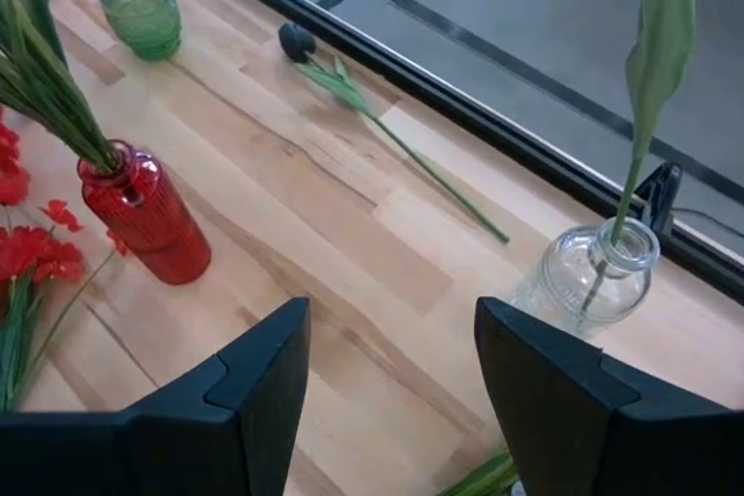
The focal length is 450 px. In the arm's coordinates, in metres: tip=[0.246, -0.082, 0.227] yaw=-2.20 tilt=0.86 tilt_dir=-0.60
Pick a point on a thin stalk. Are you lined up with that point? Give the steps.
Thin stalk: pixel (484, 221)
Going straight down, the gripper lands at: (389, 430)
Error right in the picture ≈ 0.088 m
Error up in the picture ≈ 0.170 m
Picture right, in the arm's axes = (cos(yaw), sin(yaw)) = (cos(-2.20), sin(-2.20)) = (-0.589, -0.808)
Picture up, in the arm's axes = (-sin(yaw), cos(yaw)) = (0.808, -0.589)
Move = error right × picture right + error up × picture up = 0.088 × (-0.589, -0.808) + 0.170 × (0.808, -0.589) = (0.086, -0.171) m
New position = tip + move = (0.246, -0.082) + (0.086, -0.171) = (0.332, -0.253) m
Length of the move = √(0.086² + (-0.171)²) = 0.191 m
Lined up (within 0.02 m)? 0.191 ≥ 0.02, so no
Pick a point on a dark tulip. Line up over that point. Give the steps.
Dark tulip: pixel (298, 40)
Going straight down, the gripper lands at: (389, 430)
Error right in the picture ≈ -0.086 m
Error up in the picture ≈ 0.375 m
Picture right, in the arm's axes = (cos(yaw), sin(yaw)) = (cos(-2.20), sin(-2.20)) = (-0.589, -0.808)
Picture up, in the arm's axes = (-sin(yaw), cos(yaw)) = (0.808, -0.589)
Move = error right × picture right + error up × picture up = -0.086 × (-0.589, -0.808) + 0.375 × (0.808, -0.589) = (0.354, -0.151) m
New position = tip + move = (0.246, -0.082) + (0.354, -0.151) = (0.600, -0.233) m
Length of the move = √(0.354² + (-0.151)²) = 0.385 m
Lined up before moving (within 0.02 m)? 0.385 ≥ 0.02, so no
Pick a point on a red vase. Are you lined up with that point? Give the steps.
Red vase: pixel (132, 197)
Going straight down, the gripper lands at: (389, 430)
Error right in the picture ≈ -0.160 m
Error up in the picture ≈ 0.122 m
Picture right, in the arm's axes = (cos(yaw), sin(yaw)) = (cos(-2.20), sin(-2.20)) = (-0.589, -0.808)
Picture up, in the arm's axes = (-sin(yaw), cos(yaw)) = (0.808, -0.589)
Move = error right × picture right + error up × picture up = -0.160 × (-0.589, -0.808) + 0.122 × (0.808, -0.589) = (0.193, 0.057) m
New position = tip + move = (0.246, -0.082) + (0.193, 0.057) = (0.439, -0.025) m
Length of the move = √(0.193² + 0.057²) = 0.201 m
Lined up (within 0.02 m)? 0.201 ≥ 0.02, so no
